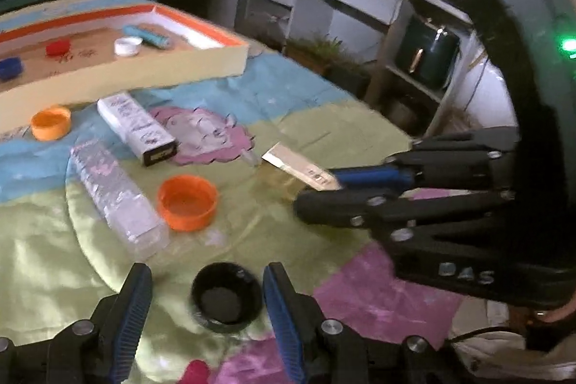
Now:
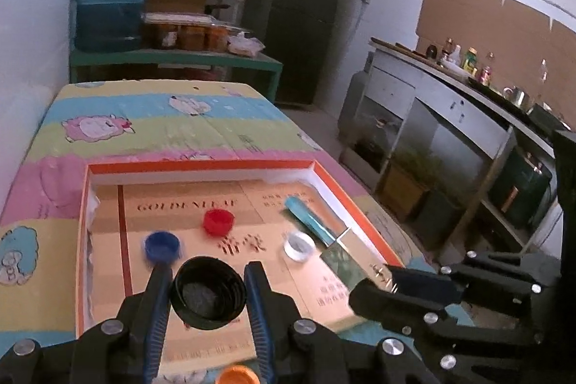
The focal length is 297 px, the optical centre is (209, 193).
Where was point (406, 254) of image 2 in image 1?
[255, 51]
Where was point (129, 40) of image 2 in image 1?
out of view
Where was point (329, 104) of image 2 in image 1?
[223, 13]
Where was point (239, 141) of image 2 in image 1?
hidden
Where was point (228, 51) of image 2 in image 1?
out of view
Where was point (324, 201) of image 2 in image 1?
[166, 29]
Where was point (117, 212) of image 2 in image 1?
out of view
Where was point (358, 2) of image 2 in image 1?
out of view
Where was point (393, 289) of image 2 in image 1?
moved
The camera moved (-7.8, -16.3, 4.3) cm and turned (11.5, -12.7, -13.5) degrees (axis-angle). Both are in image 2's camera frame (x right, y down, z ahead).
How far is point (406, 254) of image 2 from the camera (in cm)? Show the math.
Same point in image 1: (255, 51)
Lens distortion: too large to triangulate
Depth ≈ 31.0 cm
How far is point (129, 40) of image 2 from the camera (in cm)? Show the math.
Same point in image 1: out of view, so can't triangulate
Depth ≈ 90.9 cm
